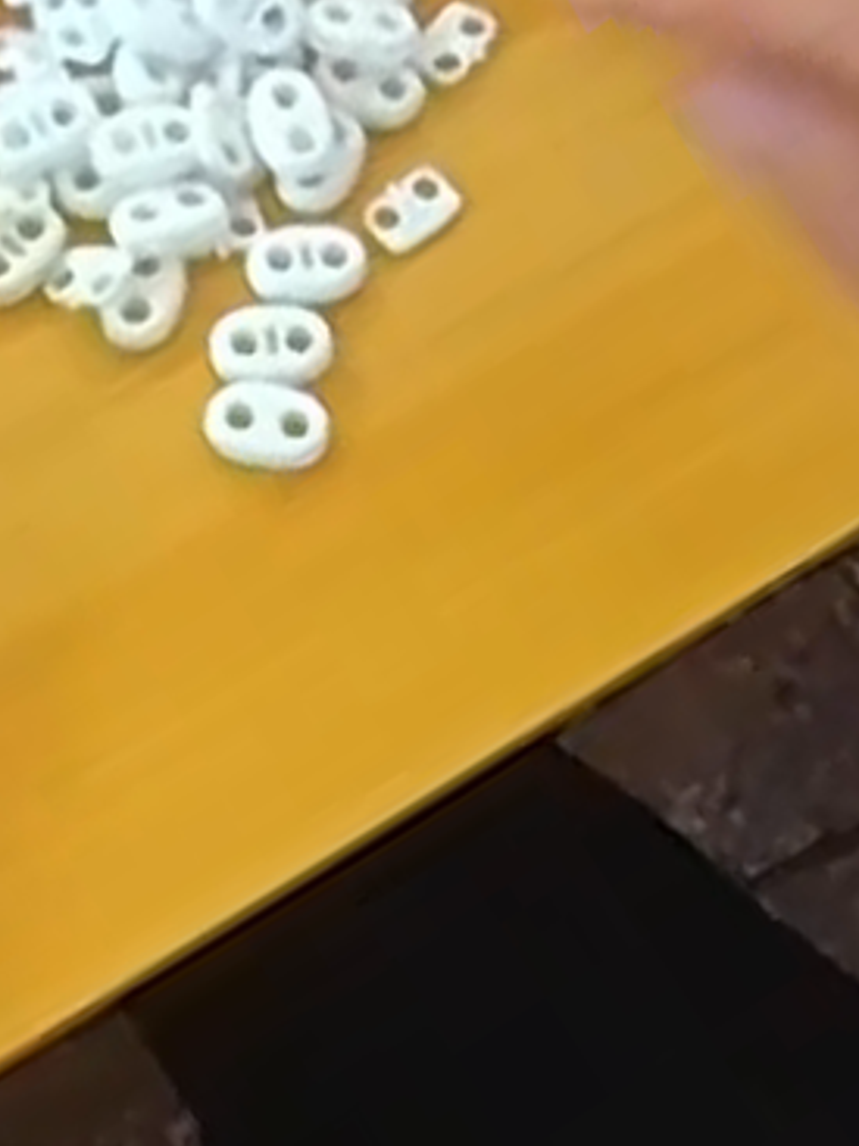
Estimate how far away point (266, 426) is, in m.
0.387
